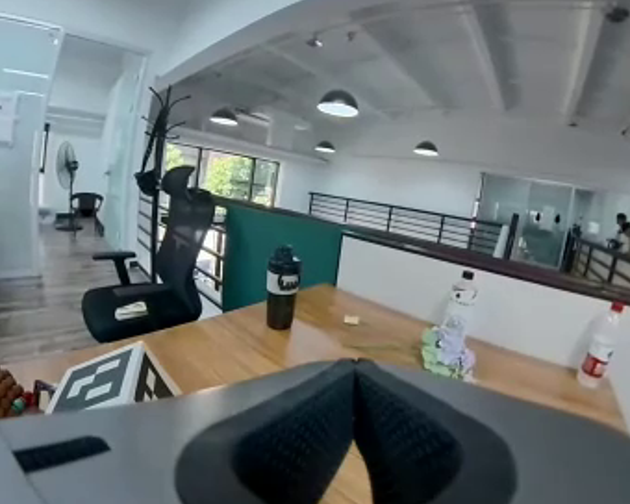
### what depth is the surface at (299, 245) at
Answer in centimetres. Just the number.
117.2

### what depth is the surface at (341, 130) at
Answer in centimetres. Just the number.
559.0

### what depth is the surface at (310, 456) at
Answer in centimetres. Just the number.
7.8

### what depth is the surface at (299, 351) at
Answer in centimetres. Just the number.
63.4

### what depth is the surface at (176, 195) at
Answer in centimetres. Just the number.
135.3

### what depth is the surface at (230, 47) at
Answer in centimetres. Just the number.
176.8

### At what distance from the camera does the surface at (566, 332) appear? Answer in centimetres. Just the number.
56.3

